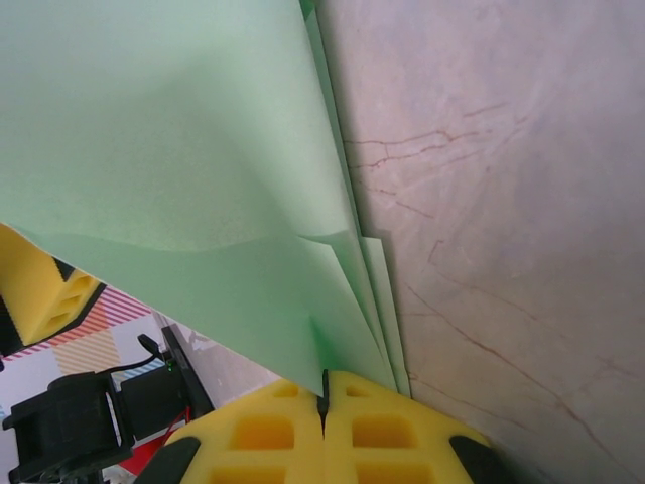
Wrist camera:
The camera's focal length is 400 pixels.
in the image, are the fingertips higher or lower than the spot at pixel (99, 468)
In the image, the fingertips appear higher than the spot at pixel (99, 468).
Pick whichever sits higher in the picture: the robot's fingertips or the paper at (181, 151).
In the picture, the paper at (181, 151) appears higher than the robot's fingertips.
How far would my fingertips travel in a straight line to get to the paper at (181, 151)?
My estimate: 62 millimetres.
